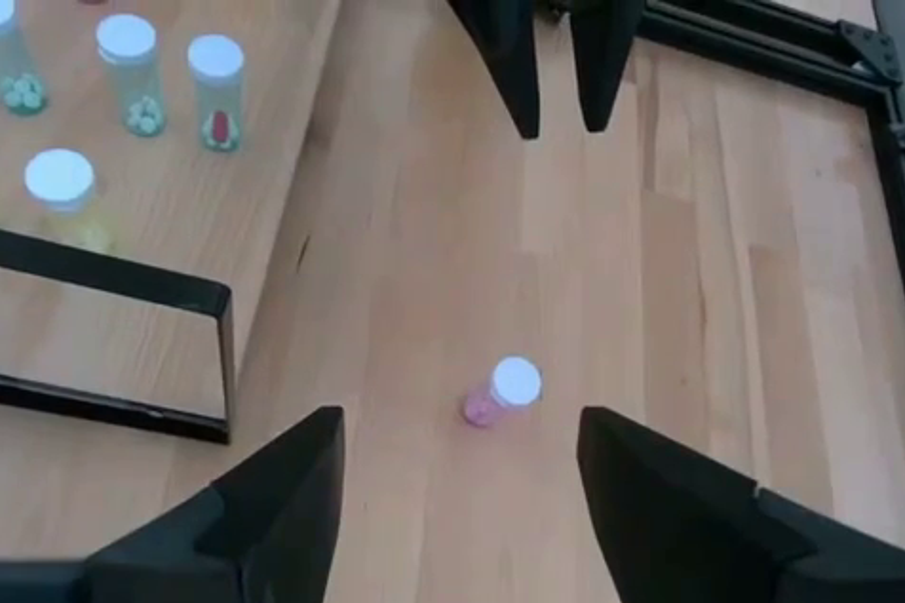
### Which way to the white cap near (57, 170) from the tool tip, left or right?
Left.

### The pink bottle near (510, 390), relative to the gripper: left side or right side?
Right.

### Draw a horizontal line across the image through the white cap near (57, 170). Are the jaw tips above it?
No.

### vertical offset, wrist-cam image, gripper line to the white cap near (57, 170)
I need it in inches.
1.2 in up.

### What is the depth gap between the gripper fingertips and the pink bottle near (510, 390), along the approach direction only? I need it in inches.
7.8 in.

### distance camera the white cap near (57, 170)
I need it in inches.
10.3 in.

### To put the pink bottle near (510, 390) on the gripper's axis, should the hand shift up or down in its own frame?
Down.

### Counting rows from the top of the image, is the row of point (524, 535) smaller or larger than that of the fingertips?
Larger.

